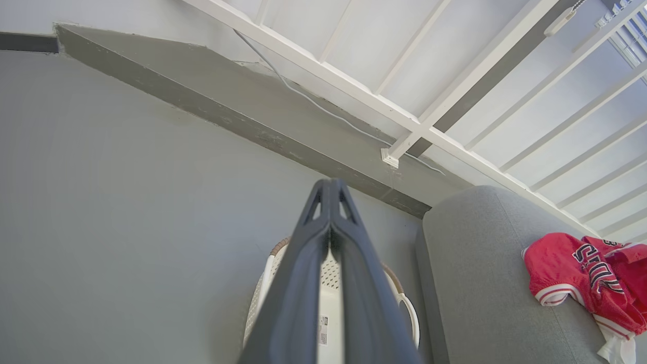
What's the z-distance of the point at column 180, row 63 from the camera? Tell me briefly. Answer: It's about 69.4 cm away.
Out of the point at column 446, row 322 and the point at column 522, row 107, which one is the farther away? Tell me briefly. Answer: The point at column 522, row 107.
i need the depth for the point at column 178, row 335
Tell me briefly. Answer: Estimated at 41.0 cm.
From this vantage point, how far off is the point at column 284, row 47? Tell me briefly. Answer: Estimated at 68.3 cm.
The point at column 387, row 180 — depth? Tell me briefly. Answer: Maybe 86.4 cm.
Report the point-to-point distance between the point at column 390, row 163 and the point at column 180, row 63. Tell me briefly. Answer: 74.5 cm
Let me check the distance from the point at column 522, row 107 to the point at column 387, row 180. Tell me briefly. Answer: 46.8 cm
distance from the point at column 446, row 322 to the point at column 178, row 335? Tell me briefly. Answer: Around 52.7 cm.
